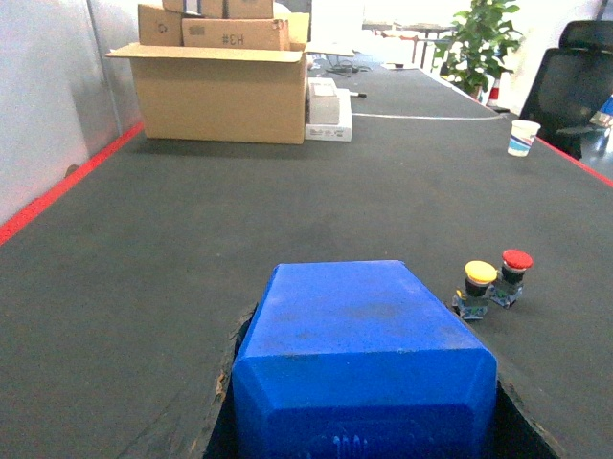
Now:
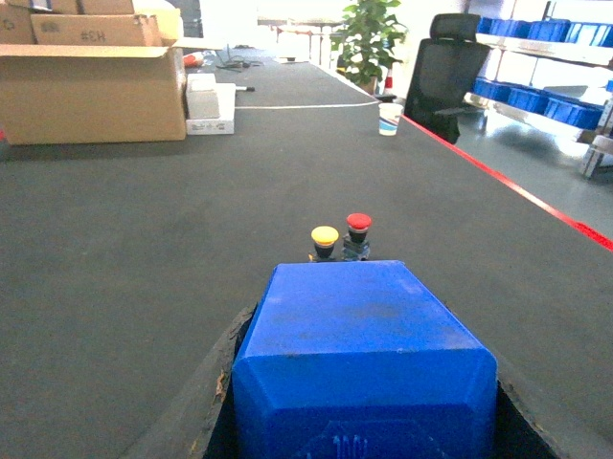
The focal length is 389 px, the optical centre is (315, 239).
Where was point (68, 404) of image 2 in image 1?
hidden
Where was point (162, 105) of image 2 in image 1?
[287, 109]
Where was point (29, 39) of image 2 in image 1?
[177, 42]
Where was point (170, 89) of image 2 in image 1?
[296, 93]
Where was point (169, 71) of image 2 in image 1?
[298, 75]
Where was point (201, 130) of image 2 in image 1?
[319, 136]
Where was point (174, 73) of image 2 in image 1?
[303, 77]
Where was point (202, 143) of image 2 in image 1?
[320, 149]
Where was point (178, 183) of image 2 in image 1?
[301, 189]
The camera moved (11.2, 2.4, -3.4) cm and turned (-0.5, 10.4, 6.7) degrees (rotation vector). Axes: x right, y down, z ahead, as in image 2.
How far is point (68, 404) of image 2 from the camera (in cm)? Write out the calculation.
Match in image 1: hidden, so can't triangulate
Depth by eye ≈ 41.0 cm
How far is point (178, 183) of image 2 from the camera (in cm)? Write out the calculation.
Match in image 1: (301, 189)
Lens distortion: small
Without the rotation = (301, 189) rotated by (0.5, -10.4, -6.7) degrees = (223, 190)
Disparity in x = 223 - 178 = 45 px
Pixels from centre = 223 - 315 = -92 px
Depth = (focal length * move right - pixels from centre * move ahead) / disparity = (389 * 11.2 - (-92) * (-3.4)) / 45 = (4356.8 - 312.8) / 45 = 4044 / 45 = 89.9 cm
